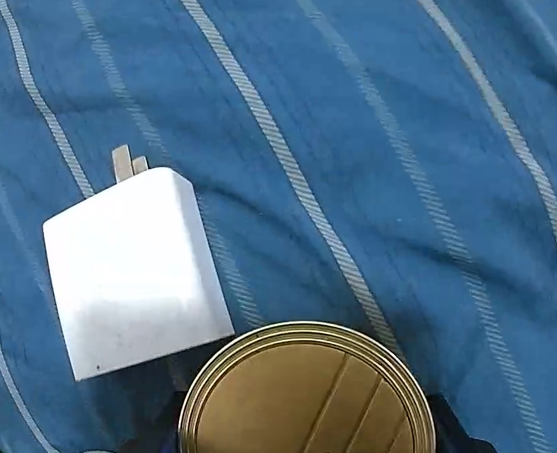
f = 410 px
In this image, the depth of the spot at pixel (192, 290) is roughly 10.9 cm.
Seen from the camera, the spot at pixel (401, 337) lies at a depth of 11.3 cm.
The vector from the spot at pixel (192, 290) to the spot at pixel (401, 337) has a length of 6.1 cm.
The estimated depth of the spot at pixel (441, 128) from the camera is 11.3 cm.
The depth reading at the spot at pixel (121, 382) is 12.9 cm.
